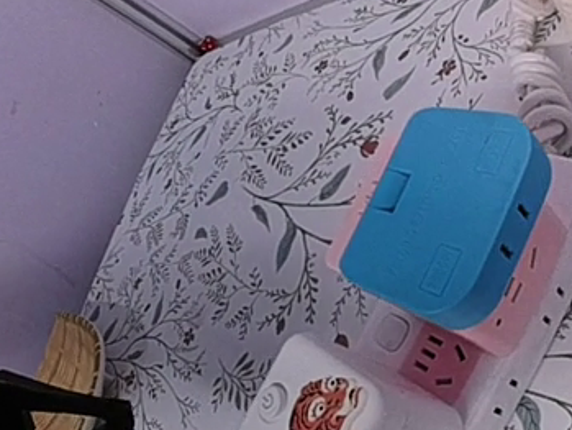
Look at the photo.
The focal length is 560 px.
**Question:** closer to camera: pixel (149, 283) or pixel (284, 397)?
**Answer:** Pixel (284, 397) is the nearer one.

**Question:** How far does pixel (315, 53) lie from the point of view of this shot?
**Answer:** I'd estimate 48.6 cm.

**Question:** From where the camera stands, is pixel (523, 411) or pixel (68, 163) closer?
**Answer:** Pixel (523, 411) is in front.

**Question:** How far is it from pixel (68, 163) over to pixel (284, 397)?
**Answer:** They're about 58.2 cm apart.

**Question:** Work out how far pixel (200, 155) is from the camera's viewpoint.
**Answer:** Depth: 56.3 cm.

